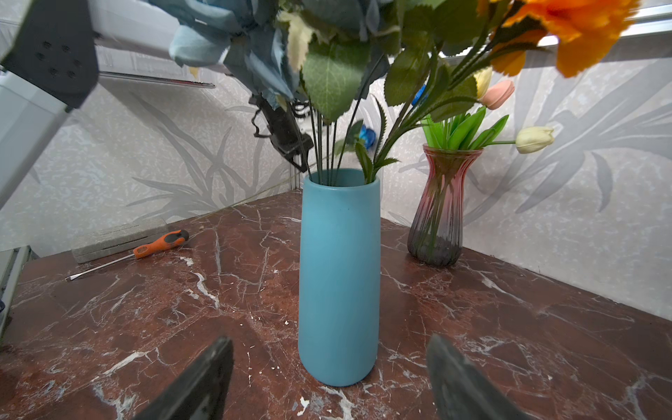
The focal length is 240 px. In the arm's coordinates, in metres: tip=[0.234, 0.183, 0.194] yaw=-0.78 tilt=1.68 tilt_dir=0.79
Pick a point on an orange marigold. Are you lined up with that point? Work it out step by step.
Orange marigold: pixel (586, 23)
Going straight down, the gripper lands: below the picture
Error right in the picture ~ 0.104 m
Error up in the picture ~ 0.043 m
Picture right, in the arm's axes = (cos(yaw), sin(yaw)) = (cos(-0.78), sin(-0.78)) = (0.711, -0.703)
Picture up, in the arm's axes = (-sin(yaw), cos(yaw)) = (0.703, 0.711)
Move = error right * picture right + error up * picture up = 0.104 * (0.711, -0.703) + 0.043 * (0.703, 0.711) = (0.104, -0.043) m
Goal = tip + move = (0.234, 0.183) + (0.104, -0.043) = (0.338, 0.140) m
Distance to move = sqrt(0.104**2 + (-0.043)**2) = 0.113 m
Lined up (within 0.02 m)? 0.113 >= 0.02, so no
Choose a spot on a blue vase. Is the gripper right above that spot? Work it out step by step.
Blue vase: pixel (339, 272)
Going straight down, the gripper lands: below the picture
Error right in the picture ~ 0.014 m
Error up in the picture ~ 0.115 m
Picture right, in the arm's axes = (cos(yaw), sin(yaw)) = (cos(-0.78), sin(-0.78)) = (0.711, -0.703)
Picture up, in the arm's axes = (-sin(yaw), cos(yaw)) = (0.703, 0.711)
Move = error right * picture right + error up * picture up = 0.014 * (0.711, -0.703) + 0.115 * (0.703, 0.711) = (0.091, 0.072) m
Goal = tip + move = (0.234, 0.183) + (0.091, 0.072) = (0.325, 0.255) m
Distance to move = sqrt(0.091**2 + 0.072**2) = 0.116 m
Lined up (within 0.02 m)? 0.116 >= 0.02, so no
